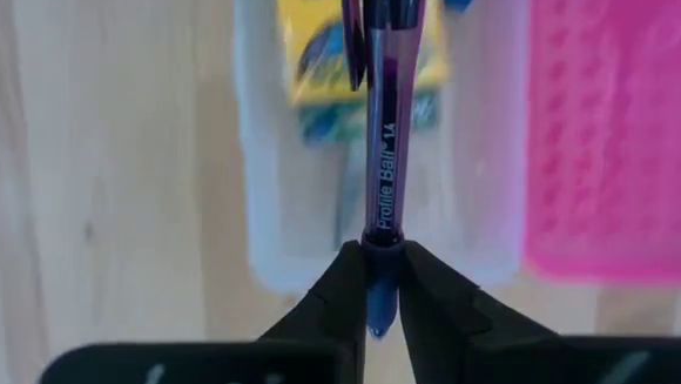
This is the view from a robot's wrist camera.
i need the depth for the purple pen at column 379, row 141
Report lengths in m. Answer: About 0.079 m.
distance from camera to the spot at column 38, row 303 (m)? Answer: Looks like 0.219 m.
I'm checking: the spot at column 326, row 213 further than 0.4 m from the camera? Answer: no
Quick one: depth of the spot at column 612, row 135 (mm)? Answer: 209 mm.
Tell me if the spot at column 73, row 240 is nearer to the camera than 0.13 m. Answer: no
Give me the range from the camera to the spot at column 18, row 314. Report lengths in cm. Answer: Roughly 22.0 cm.
